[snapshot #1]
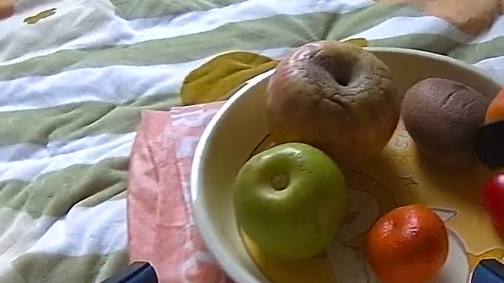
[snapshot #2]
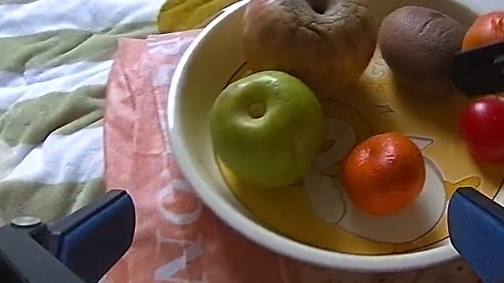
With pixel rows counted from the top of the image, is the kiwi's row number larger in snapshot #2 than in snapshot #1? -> no
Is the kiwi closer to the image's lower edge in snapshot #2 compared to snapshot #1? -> no
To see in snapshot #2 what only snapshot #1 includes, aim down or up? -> up
